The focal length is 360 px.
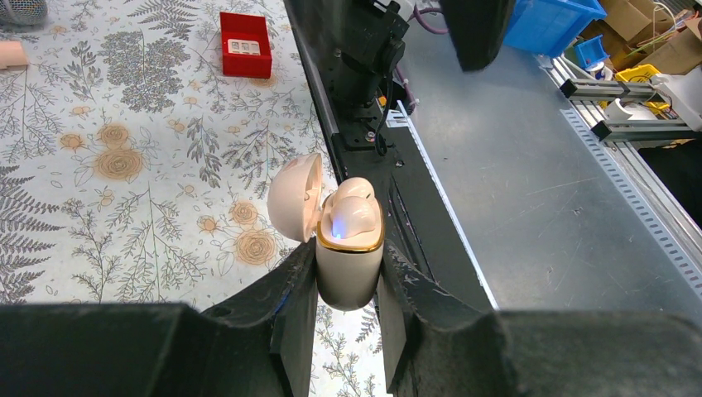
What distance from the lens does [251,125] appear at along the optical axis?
45.3cm

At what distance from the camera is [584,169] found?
591 mm

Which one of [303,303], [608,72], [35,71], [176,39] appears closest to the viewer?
[303,303]

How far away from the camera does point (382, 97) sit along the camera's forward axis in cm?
54.1

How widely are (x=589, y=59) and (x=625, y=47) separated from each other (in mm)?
565

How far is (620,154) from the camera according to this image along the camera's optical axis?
0.646 m

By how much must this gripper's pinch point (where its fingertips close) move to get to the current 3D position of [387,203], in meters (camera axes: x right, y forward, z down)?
(0.044, 0.291, -0.017)

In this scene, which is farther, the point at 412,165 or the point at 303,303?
the point at 412,165

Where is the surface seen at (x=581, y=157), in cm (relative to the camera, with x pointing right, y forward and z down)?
(39.3, 60.6, -7.7)

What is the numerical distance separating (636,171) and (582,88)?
188 millimetres

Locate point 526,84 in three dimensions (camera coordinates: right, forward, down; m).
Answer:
(0.338, 0.685, -0.228)

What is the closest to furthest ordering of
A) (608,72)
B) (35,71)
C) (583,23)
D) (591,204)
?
(35,71), (591,204), (583,23), (608,72)

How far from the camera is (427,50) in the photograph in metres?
0.655

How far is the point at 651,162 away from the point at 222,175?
0.768 metres

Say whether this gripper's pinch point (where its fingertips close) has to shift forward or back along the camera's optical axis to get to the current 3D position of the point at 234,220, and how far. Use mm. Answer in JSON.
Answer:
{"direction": "forward", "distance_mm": 229}

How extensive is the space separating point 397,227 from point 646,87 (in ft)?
2.411

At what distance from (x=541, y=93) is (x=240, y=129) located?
1.869 feet

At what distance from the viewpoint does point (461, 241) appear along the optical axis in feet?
1.438

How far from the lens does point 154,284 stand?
1.062ft

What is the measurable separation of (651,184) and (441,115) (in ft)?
1.340

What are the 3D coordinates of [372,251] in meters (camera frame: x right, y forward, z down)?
(0.006, 0.111, 0.015)

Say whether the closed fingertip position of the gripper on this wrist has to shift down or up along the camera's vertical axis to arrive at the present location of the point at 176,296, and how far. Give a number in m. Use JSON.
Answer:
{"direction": "down", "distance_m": 0.067}

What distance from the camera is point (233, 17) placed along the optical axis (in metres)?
0.511

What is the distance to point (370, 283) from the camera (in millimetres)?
117

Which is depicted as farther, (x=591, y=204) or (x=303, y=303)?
(x=591, y=204)

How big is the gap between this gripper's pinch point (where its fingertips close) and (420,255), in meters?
0.278

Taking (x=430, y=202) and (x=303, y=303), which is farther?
(x=430, y=202)
